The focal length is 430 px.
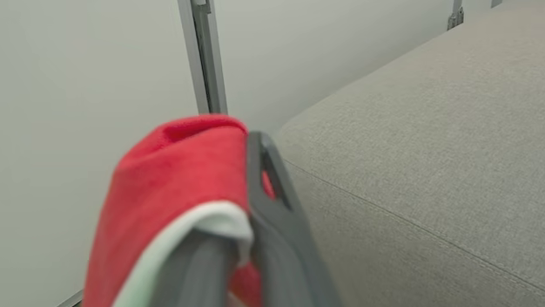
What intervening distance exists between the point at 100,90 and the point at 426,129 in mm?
481

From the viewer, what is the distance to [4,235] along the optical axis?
0.61 meters

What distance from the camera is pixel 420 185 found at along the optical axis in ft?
1.55

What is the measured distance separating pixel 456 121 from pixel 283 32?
472 mm

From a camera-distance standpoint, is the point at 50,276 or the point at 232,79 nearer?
the point at 50,276

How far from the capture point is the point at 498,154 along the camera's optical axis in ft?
1.58

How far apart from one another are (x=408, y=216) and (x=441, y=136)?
0.419 ft

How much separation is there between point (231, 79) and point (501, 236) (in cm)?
57.6

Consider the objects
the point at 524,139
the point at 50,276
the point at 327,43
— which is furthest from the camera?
the point at 327,43

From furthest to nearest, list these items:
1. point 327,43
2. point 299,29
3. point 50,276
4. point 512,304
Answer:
1. point 327,43
2. point 299,29
3. point 50,276
4. point 512,304

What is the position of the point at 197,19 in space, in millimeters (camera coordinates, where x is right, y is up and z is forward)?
(-137, 244, 748)

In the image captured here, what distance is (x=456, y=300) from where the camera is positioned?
0.42 meters

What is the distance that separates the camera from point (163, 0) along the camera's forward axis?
0.68 meters

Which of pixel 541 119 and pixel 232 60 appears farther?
pixel 232 60

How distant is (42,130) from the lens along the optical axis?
0.60 metres

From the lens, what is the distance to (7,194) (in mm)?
597

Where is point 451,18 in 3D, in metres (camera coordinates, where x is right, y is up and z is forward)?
(0.634, 0.478, 1.489)

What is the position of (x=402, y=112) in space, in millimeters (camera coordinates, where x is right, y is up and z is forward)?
(178, 57, 589)

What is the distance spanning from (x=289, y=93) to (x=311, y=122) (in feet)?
1.28

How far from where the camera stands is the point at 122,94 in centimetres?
67.9

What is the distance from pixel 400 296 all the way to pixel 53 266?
544 millimetres

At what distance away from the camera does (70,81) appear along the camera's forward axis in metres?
0.61

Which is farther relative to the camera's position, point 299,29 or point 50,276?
point 299,29
